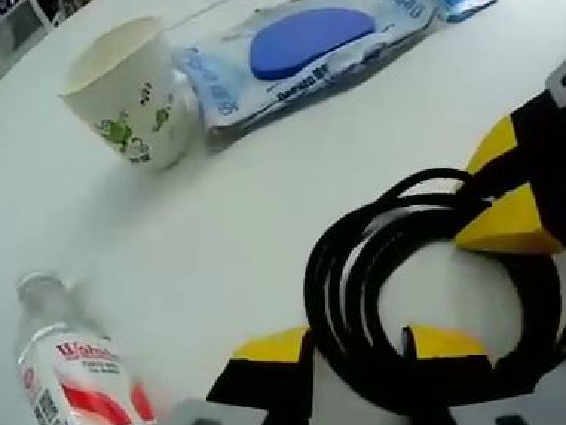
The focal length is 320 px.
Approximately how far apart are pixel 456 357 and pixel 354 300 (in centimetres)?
5.7

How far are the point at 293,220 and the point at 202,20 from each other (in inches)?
11.08

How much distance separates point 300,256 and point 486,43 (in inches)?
9.25

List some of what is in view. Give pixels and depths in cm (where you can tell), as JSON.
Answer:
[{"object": "white round table", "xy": [231, 210], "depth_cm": 16.8}, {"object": "coiled black cable", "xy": [346, 284]}, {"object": "paper cup", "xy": [127, 106], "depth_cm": 14.4}, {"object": "plastic water bottle", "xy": [75, 381]}, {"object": "blue lid", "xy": [305, 54], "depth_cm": 20.4}]

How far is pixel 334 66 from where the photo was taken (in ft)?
0.63

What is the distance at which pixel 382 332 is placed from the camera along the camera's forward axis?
11.8 centimetres

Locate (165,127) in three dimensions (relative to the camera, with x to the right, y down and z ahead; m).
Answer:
(-0.072, -0.048, 0.172)

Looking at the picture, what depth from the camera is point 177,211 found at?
17.6 centimetres

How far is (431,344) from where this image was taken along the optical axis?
83 millimetres

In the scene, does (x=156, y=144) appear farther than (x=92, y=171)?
No

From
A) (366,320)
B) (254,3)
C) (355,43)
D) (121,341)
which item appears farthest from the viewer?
(254,3)

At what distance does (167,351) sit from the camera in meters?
0.14

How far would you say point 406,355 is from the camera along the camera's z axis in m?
0.11

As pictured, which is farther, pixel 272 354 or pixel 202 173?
pixel 202 173

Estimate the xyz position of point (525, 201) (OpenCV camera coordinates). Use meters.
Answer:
(0.084, -0.003, 0.086)

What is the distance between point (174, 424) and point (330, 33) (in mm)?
250

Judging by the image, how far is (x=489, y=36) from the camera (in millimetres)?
202

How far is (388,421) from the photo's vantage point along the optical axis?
0.10m
